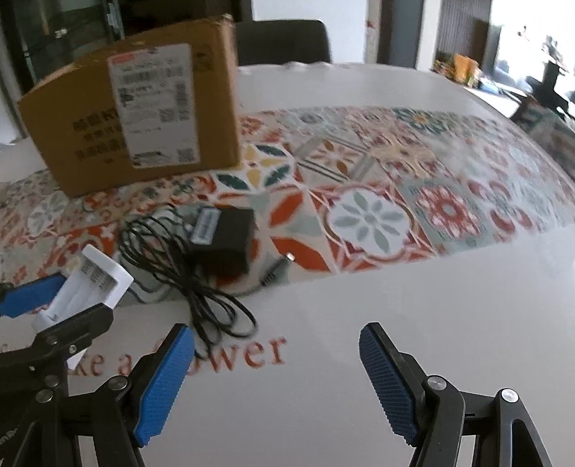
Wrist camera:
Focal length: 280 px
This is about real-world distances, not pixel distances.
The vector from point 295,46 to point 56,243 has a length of 789 millimetres.
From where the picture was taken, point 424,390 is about 65 millimetres away.
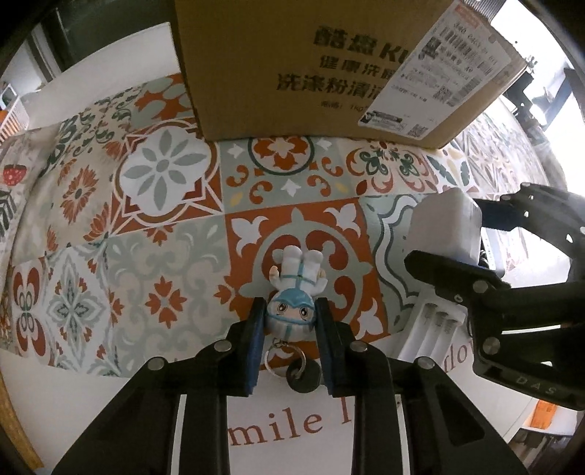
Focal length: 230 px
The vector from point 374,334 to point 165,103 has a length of 267 millimetres.
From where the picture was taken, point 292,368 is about 118 millimetres away.
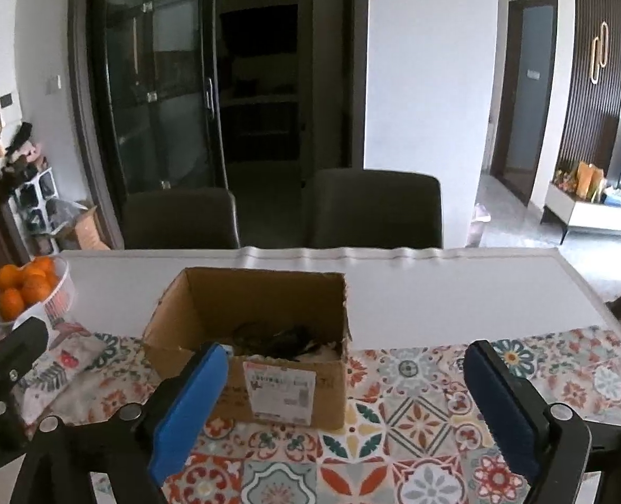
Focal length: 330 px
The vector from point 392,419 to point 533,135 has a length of 3498 millimetres.
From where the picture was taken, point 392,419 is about 389 millimetres away.
